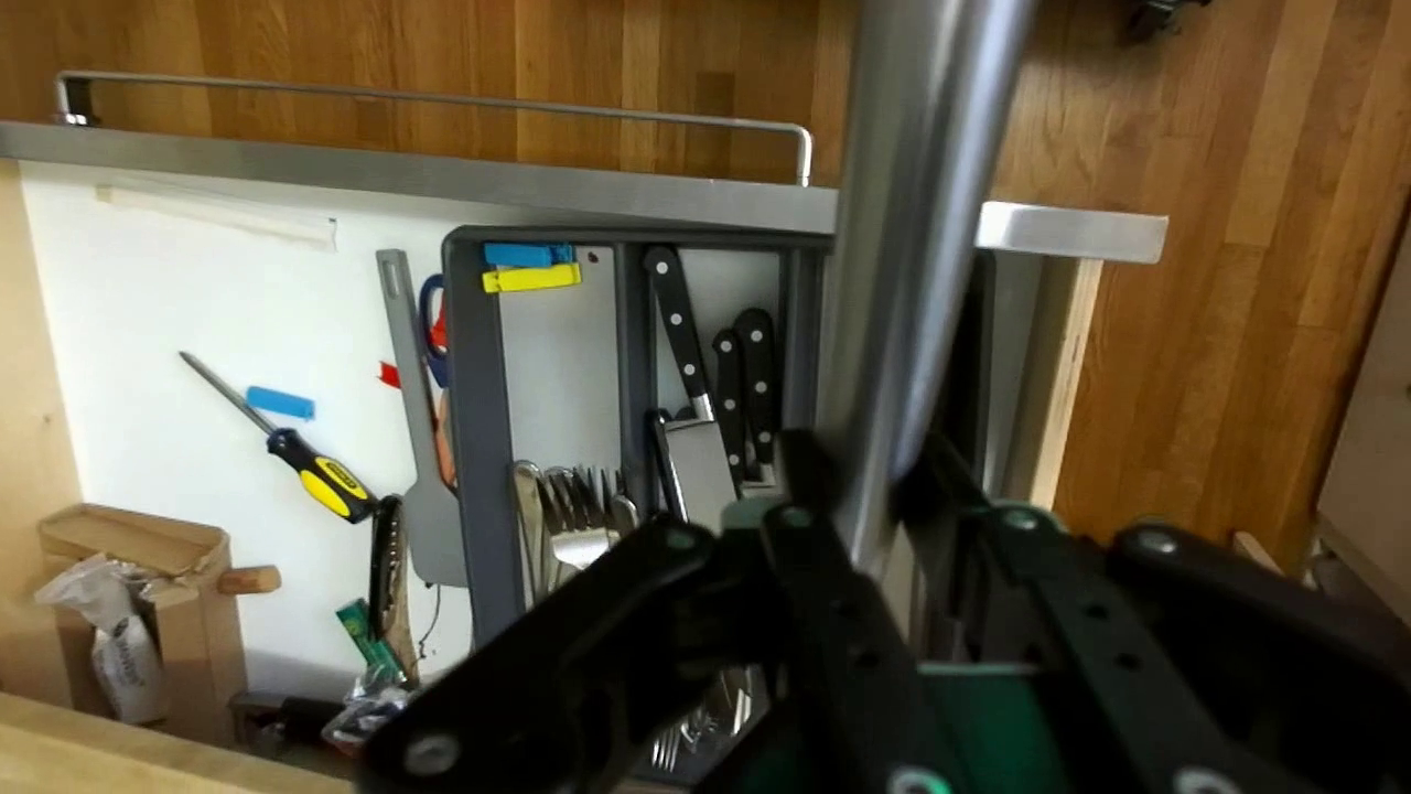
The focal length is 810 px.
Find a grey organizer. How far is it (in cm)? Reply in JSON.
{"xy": [478, 442], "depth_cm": 56.4}
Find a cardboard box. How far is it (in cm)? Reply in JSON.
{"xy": [198, 640], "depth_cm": 67.8}
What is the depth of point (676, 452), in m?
0.544
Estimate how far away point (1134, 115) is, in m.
1.058
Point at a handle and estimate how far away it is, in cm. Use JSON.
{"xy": [926, 221], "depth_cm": 12.2}
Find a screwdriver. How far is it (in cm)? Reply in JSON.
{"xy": [320, 474], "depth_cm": 62.1}
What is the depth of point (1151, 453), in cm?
120.7
